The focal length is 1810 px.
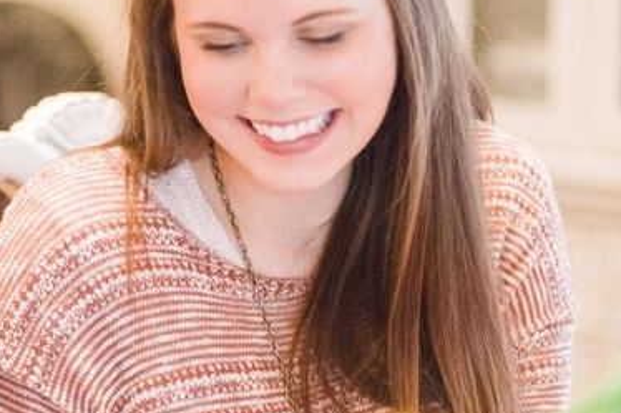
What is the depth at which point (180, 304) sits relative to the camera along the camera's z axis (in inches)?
62.4

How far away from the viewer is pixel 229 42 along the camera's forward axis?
1539 mm

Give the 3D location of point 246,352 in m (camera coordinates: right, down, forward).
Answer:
(-0.06, 0.13, 1.60)

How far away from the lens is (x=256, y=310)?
1617 mm

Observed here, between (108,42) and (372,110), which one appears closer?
(372,110)

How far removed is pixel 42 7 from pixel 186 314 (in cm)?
277

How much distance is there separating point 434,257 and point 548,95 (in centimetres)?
202

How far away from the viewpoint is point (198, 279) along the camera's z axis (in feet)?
5.25

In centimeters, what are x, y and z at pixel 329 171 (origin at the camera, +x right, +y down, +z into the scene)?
(2, -3, 157)

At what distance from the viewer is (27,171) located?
1.73 metres

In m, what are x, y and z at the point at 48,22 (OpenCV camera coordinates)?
(-0.61, -0.43, 4.17)

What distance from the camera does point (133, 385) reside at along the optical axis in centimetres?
154

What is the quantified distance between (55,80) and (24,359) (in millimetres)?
2706

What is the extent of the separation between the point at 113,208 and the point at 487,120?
1.38 feet

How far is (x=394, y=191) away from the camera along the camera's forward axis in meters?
1.66

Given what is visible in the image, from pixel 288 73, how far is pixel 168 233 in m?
0.19

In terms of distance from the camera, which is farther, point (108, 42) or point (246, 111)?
point (108, 42)

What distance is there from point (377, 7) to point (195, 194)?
238mm

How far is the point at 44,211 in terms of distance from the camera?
1.58m

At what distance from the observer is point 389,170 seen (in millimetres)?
1670

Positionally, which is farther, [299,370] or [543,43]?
[543,43]
